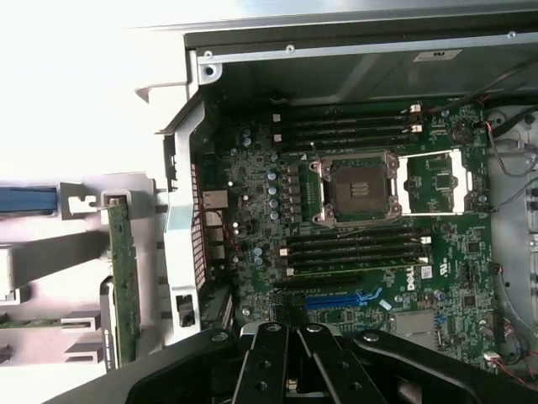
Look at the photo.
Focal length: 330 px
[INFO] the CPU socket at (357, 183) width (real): 3.2in
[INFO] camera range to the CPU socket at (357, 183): 13.8in
